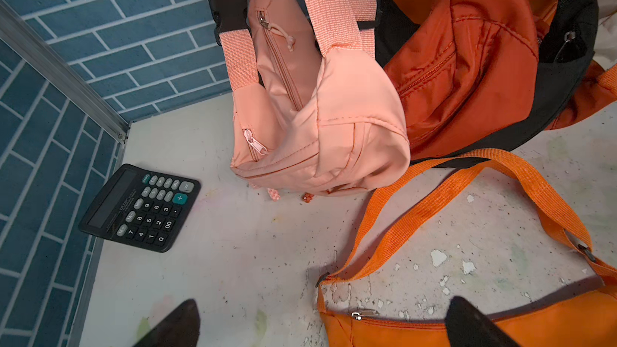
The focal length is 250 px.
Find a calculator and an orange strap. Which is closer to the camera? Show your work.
Calculator: pixel (137, 213), depth: about 40.5 cm
Orange strap: pixel (561, 222), depth: about 29.7 cm
Compare the depths: 29.7 < 40.5
Closer to the camera: orange strap
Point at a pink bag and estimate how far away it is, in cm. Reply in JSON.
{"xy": [319, 124], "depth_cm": 18.4}
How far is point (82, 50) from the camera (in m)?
0.484
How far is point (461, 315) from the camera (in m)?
0.086
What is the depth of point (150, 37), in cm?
49.5
